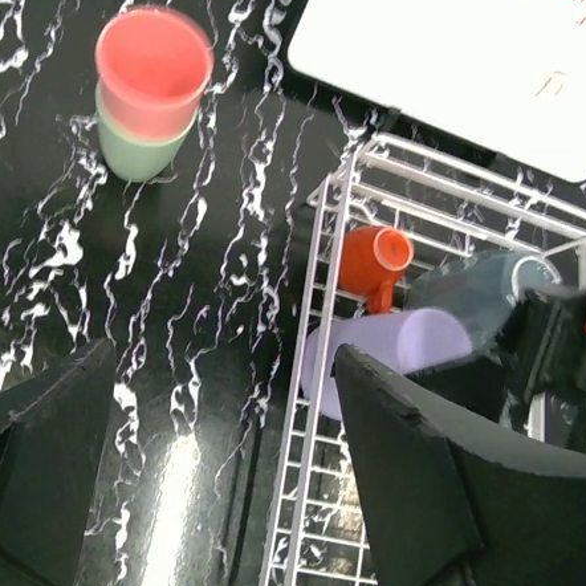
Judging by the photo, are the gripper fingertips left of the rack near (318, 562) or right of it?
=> left
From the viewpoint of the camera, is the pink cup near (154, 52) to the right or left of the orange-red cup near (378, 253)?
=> left
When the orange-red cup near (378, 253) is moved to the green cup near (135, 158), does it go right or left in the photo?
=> left
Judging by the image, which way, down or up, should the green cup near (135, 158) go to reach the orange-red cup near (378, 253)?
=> down
